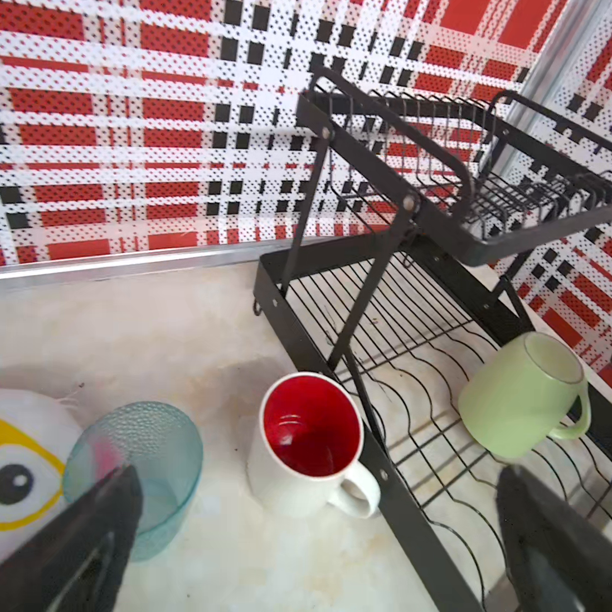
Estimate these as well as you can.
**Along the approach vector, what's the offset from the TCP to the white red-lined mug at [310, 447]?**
18.4 centimetres

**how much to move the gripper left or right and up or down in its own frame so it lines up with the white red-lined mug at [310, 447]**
0.4 centimetres left and 20.8 centimetres down

